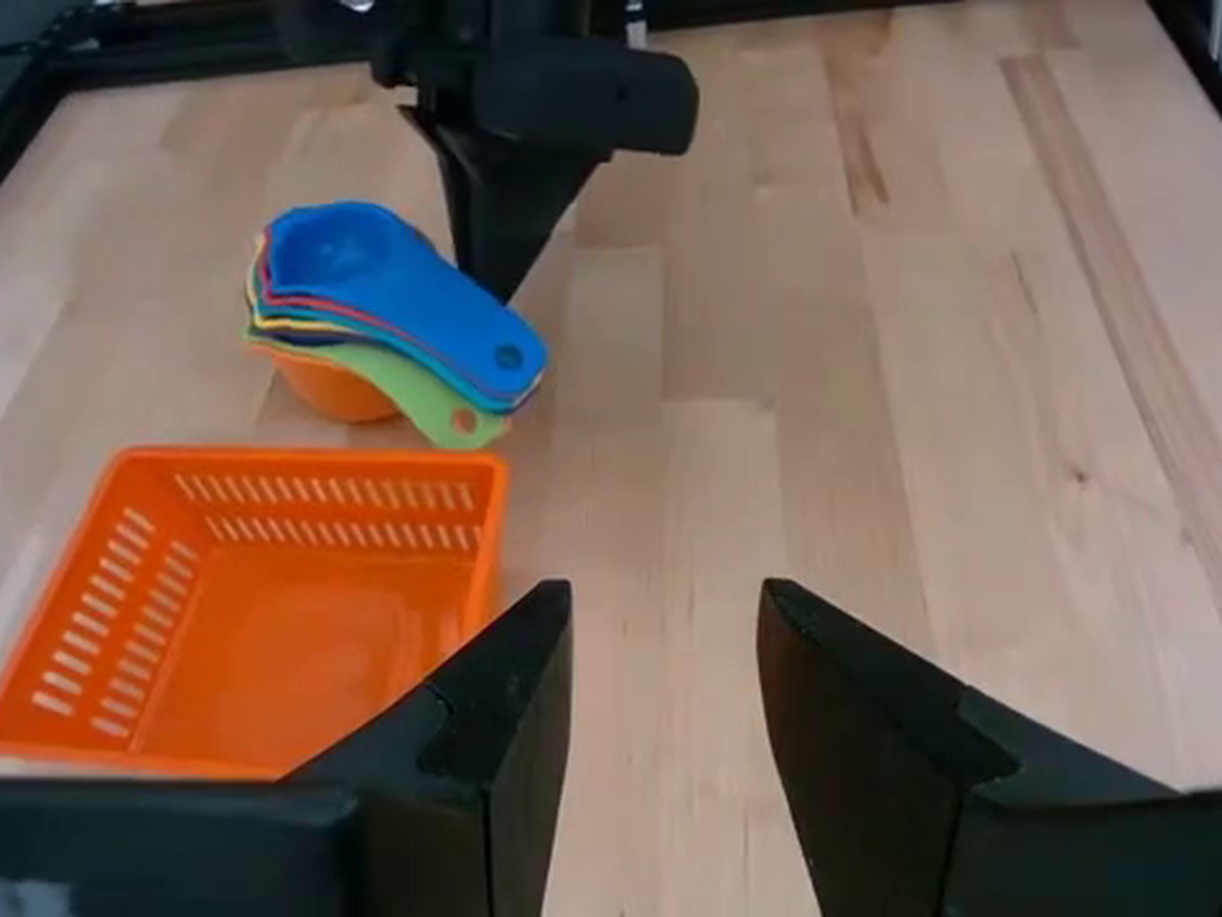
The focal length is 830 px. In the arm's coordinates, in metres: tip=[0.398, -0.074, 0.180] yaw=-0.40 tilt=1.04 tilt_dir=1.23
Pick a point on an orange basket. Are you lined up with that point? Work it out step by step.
Orange basket: pixel (276, 582)
Spot straight below the gripper: (683, 908)
Error right in the picture ≈ -0.154 m
Error up in the picture ≈ 0.120 m
Picture right, in the arm's axes = (cos(yaw), sin(yaw)) = (cos(-0.40), sin(-0.40)) = (0.921, -0.389)
Picture up, in the arm's axes = (-sin(yaw), cos(yaw)) = (0.389, 0.921)
Move = error right × picture right + error up × picture up = -0.154 × (0.921, -0.389) + 0.120 × (0.389, 0.921) = (-0.095, 0.170) m
Target = tip + move = (0.398, -0.074) + (-0.095, 0.170) = (0.303, 0.096) m
Distance to move = √((-0.095)² + 0.170²) = 0.195 m
Lined up (within 0.02 m)? 0.195 ≥ 0.02, so no
